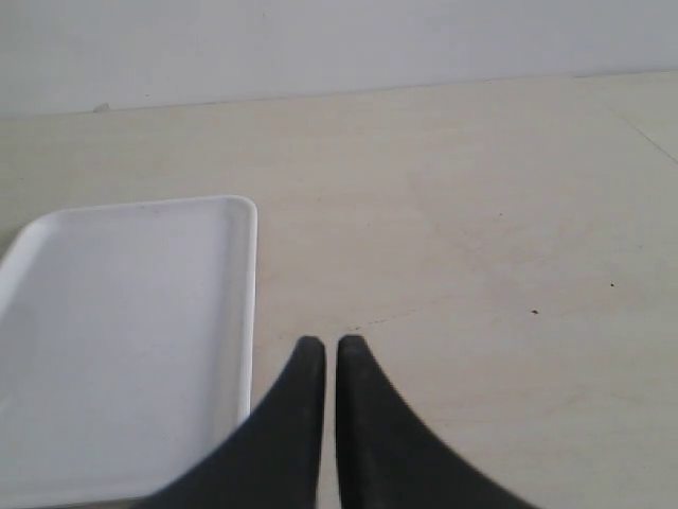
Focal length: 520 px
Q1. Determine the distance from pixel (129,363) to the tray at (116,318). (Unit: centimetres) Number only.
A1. 4.5

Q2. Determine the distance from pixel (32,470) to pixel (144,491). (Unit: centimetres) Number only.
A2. 6.3

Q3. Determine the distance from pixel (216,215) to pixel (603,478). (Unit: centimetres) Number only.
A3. 33.3

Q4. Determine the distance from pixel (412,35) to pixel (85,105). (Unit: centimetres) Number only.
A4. 40.6

